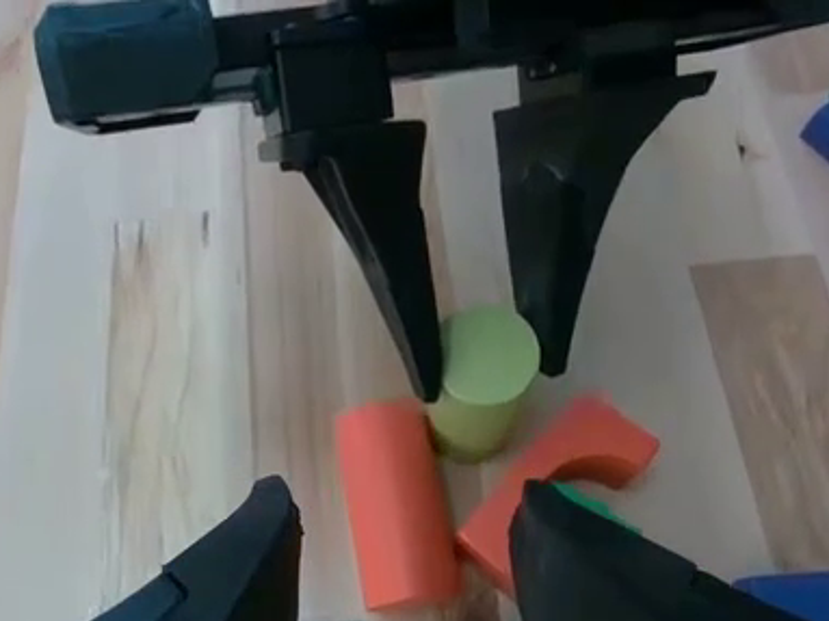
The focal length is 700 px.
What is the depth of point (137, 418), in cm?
25.5
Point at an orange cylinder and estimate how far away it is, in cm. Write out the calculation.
Position in the image: (390, 483)
Edge pixels: (378, 402), (415, 604)
Size in pixels = sqrt((415 - 378)^2 + (604 - 402)^2) = 205 px
True size ≈ 6.1 cm
Depth = focal length * true size / size in pixels = 700 * 6.1 / 205 = 20.8 cm
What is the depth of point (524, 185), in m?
0.188
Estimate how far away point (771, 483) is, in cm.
22.7
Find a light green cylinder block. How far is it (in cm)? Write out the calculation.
Position in the image: (492, 353)
Edge pixels: (445, 377), (526, 390)
Size in pixels = sqrt((526 - 445)^2 + (390 - 377)^2) = 82 px
True size ≈ 2.1 cm
Depth = focal length * true size / size in pixels = 700 * 2.1 / 82 = 17.9 cm
